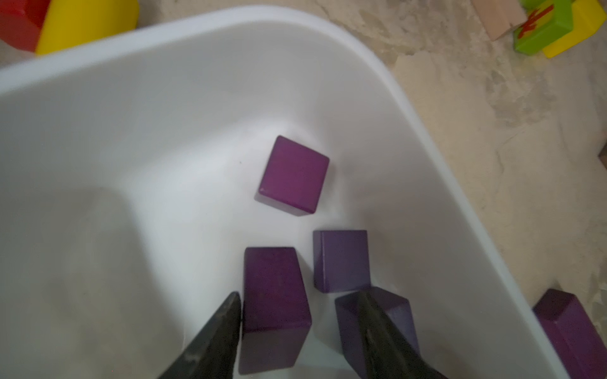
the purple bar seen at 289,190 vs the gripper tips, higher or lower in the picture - Higher
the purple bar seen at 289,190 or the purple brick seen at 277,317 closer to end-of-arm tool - The purple brick
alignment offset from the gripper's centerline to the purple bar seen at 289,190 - 0.006m to the left / 0.039m up
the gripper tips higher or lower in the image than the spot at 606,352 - Higher
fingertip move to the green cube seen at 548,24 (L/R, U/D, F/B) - 0.198m to the right / 0.121m up / 0.146m forward
